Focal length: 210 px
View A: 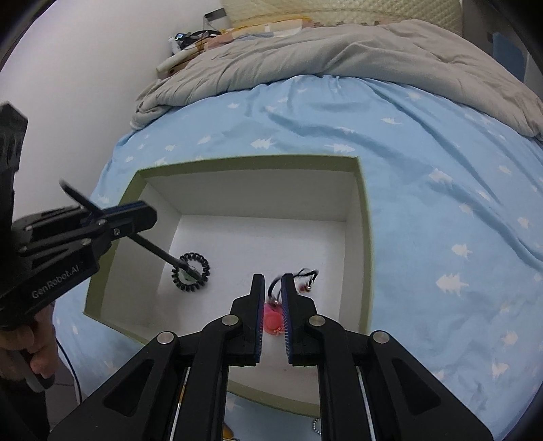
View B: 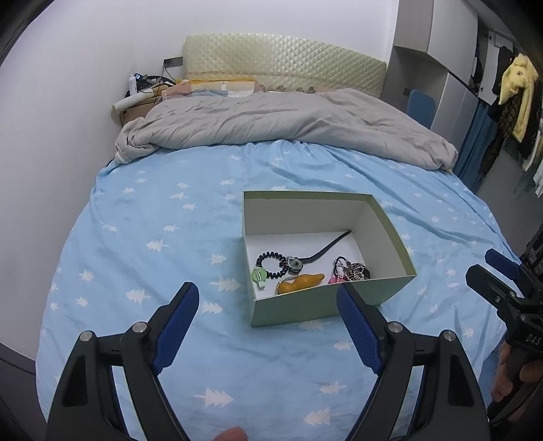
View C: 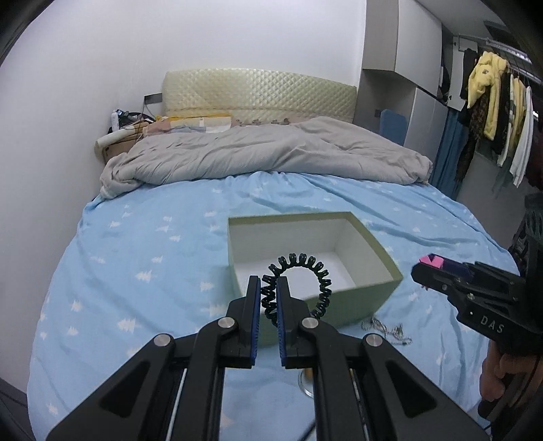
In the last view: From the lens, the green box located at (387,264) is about 0.301 m away.
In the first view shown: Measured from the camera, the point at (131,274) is 0.208 m away.
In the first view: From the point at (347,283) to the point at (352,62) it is 0.505 m.
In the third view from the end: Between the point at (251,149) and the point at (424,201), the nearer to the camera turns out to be the point at (424,201).
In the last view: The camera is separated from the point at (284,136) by 1.061 m.
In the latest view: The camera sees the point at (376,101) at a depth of 1.698 m.
